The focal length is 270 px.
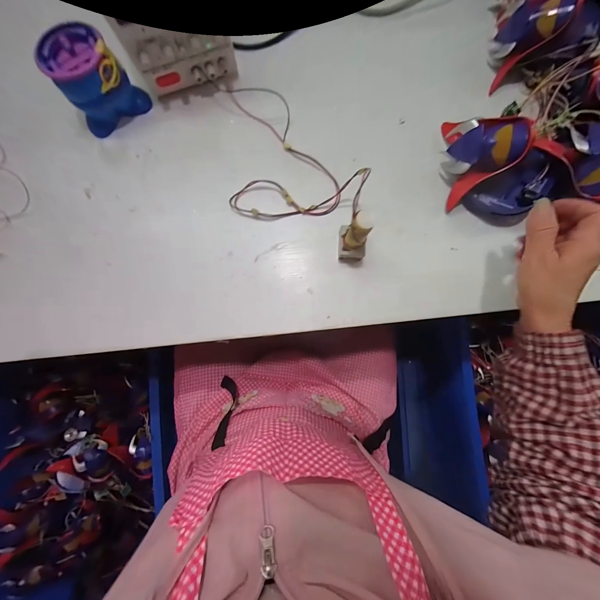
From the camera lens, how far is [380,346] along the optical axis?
563mm

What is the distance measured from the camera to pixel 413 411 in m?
0.69

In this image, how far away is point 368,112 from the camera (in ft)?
1.31

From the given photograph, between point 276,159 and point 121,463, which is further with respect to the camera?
point 121,463

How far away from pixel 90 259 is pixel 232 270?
7.64 inches

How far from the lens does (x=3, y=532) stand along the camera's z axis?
0.57m

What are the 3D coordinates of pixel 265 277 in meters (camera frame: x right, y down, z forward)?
(-0.048, -0.032, 0.369)

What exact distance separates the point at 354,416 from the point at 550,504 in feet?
0.88

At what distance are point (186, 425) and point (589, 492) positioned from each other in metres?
0.53

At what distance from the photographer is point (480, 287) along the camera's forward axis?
0.37m

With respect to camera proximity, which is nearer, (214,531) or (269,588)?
(269,588)

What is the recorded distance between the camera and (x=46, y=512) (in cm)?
61.1

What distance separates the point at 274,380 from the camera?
544 millimetres

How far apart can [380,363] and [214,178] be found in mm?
457

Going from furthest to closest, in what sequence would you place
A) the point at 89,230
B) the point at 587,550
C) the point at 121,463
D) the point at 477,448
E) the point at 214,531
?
the point at 121,463 > the point at 477,448 > the point at 89,230 > the point at 587,550 > the point at 214,531

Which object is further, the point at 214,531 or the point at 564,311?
the point at 564,311

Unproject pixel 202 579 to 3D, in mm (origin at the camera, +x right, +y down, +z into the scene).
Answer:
(-63, 179, 170)

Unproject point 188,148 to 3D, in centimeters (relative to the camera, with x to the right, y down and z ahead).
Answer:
(-16.1, -21.9, 38.4)

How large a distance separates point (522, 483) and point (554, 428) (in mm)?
67

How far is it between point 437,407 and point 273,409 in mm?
424

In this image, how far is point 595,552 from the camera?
0.21 metres

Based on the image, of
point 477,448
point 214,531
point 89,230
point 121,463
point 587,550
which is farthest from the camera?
point 121,463

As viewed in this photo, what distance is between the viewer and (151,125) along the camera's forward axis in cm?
39.0
